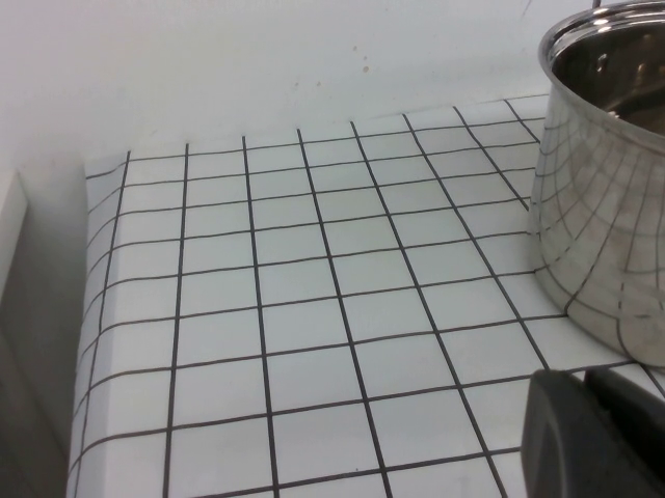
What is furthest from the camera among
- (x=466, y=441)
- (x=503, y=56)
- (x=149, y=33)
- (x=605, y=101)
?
(x=503, y=56)

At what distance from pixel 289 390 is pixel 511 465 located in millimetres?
115

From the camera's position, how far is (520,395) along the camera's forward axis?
32.0cm

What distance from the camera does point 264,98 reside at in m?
0.542

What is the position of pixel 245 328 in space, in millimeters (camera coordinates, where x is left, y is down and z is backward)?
(52, 45, -366)

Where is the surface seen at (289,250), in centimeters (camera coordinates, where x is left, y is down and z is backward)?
(3.1, -0.1, -42.4)

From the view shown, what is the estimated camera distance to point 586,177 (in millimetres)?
316

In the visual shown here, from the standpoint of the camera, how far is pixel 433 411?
0.314 meters

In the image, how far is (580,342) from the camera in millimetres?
347

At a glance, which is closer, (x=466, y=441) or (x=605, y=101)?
(x=466, y=441)

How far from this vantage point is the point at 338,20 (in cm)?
51.7

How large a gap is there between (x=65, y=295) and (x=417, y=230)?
0.368 meters

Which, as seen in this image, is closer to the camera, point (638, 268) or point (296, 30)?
point (638, 268)

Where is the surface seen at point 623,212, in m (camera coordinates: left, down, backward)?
(-0.140, -0.019, -0.302)

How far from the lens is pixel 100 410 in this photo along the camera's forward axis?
0.326m

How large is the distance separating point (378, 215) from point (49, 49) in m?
0.283

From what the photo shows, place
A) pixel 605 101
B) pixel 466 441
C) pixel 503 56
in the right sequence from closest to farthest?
1. pixel 466 441
2. pixel 605 101
3. pixel 503 56

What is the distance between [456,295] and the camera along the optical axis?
38.1 cm

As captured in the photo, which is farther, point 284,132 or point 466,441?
point 284,132

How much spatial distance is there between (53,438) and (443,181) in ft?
1.662

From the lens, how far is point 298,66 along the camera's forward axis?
1.746 feet

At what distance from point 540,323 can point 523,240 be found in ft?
0.263

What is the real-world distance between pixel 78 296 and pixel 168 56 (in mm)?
257
